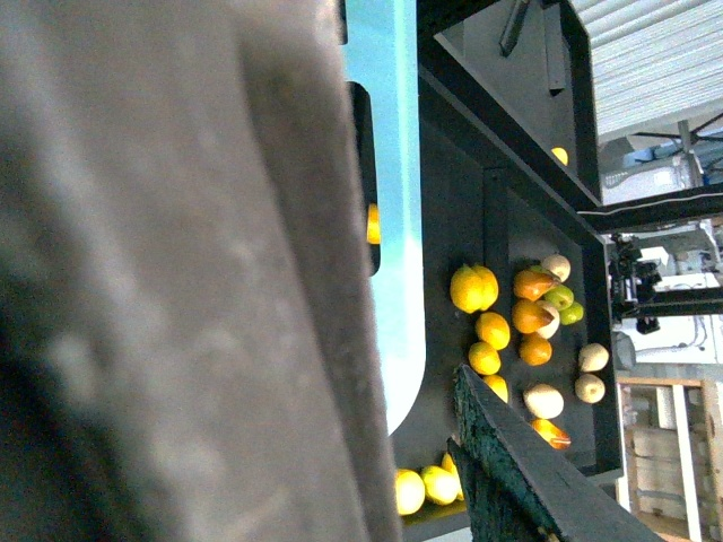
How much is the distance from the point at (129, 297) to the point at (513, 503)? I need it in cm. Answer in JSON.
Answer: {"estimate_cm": 6.3}
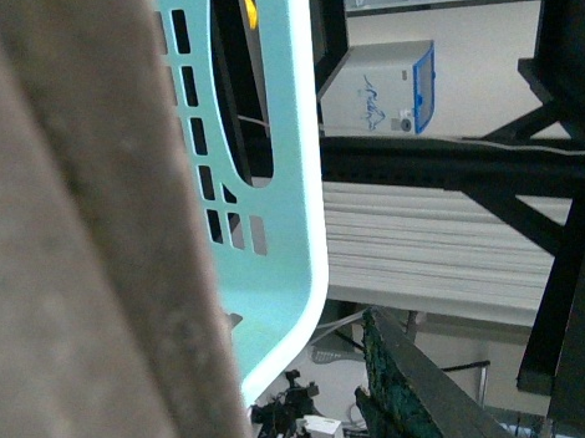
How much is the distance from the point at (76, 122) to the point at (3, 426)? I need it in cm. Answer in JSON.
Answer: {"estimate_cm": 5.3}
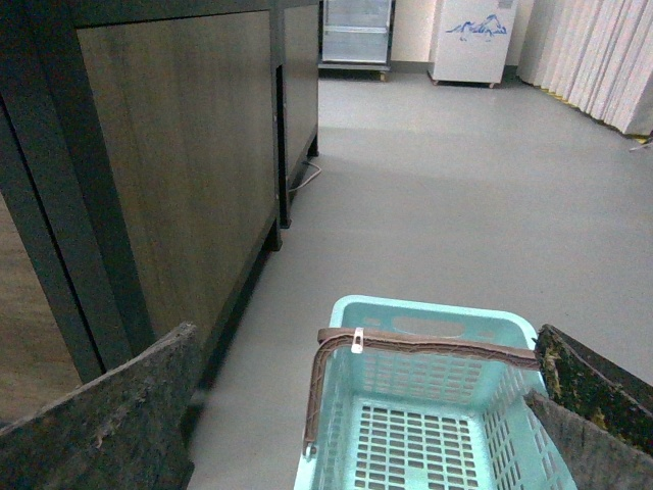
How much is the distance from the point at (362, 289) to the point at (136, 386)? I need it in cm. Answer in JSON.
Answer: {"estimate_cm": 87.4}
